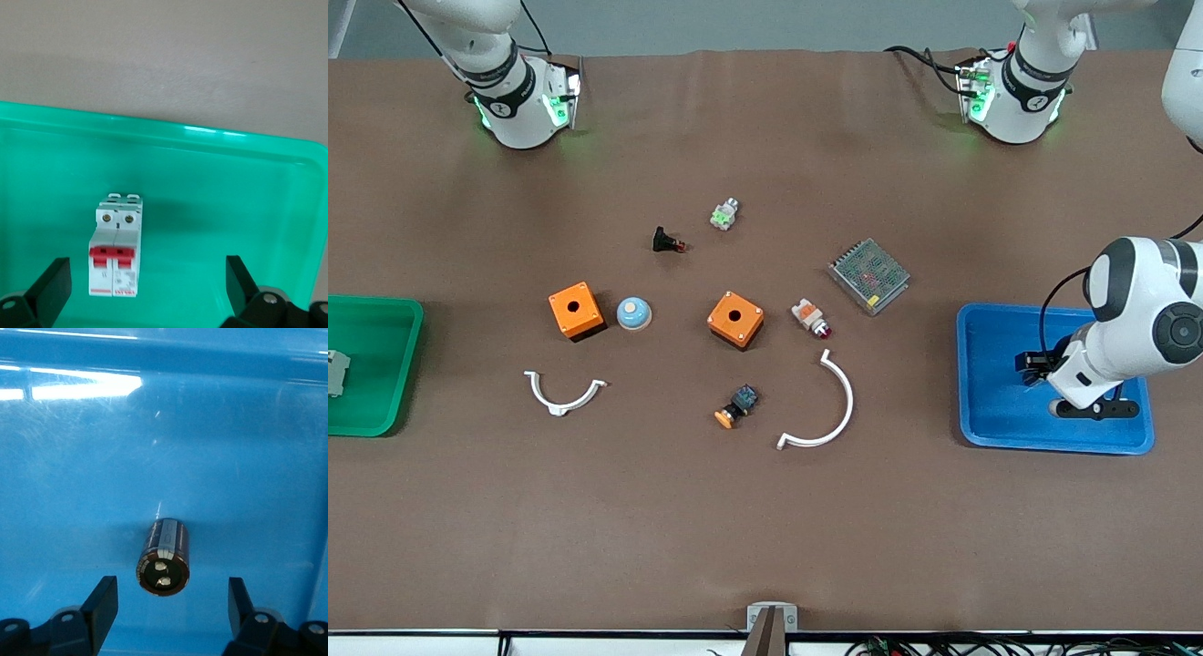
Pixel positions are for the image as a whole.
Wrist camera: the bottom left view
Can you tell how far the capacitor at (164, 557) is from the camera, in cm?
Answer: Depth: 15.6 cm.
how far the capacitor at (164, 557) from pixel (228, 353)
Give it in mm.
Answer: Estimated: 112 mm.
